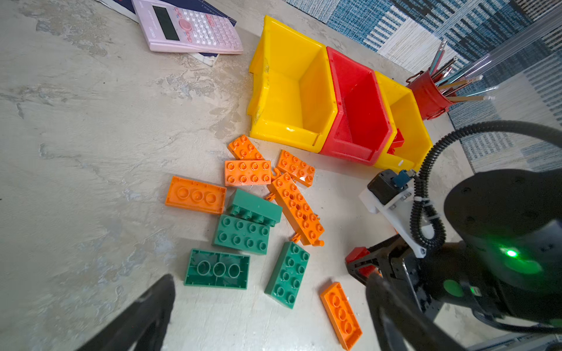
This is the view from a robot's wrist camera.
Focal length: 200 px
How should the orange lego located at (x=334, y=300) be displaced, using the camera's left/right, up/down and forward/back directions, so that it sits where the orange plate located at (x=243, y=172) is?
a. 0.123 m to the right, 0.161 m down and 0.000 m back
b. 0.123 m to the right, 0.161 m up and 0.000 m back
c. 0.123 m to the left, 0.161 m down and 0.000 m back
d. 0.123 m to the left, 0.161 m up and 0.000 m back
d. 0.123 m to the left, 0.161 m up and 0.000 m back
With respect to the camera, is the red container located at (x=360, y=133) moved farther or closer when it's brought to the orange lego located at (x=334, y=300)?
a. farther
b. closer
b. closer
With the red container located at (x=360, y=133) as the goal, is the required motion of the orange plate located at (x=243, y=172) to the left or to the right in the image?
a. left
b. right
b. right
